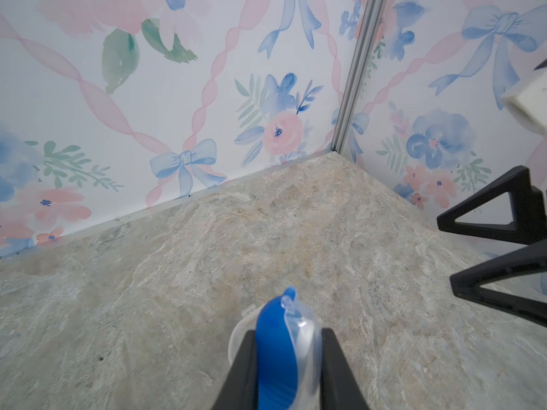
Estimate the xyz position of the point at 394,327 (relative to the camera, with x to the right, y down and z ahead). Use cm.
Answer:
(19.4, 18.4, 35.1)

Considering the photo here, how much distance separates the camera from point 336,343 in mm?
82

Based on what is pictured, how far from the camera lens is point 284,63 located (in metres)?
0.530

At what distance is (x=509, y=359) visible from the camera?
1.070 feet

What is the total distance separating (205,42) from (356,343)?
53.3 cm

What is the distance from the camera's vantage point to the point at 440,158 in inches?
21.54

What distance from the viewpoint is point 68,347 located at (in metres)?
0.315

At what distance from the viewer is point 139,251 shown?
426 mm

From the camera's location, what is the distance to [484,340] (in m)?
0.344

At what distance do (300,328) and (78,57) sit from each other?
45.3 cm

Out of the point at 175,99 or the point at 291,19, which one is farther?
the point at 291,19

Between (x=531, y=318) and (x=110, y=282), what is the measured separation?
0.487 m

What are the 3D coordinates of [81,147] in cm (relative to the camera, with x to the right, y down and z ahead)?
(-31.4, -8.9, 40.4)

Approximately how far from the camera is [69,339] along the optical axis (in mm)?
322

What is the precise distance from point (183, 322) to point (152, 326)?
4.0 centimetres

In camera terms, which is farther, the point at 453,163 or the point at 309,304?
the point at 453,163

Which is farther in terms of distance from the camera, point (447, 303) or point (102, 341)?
point (447, 303)
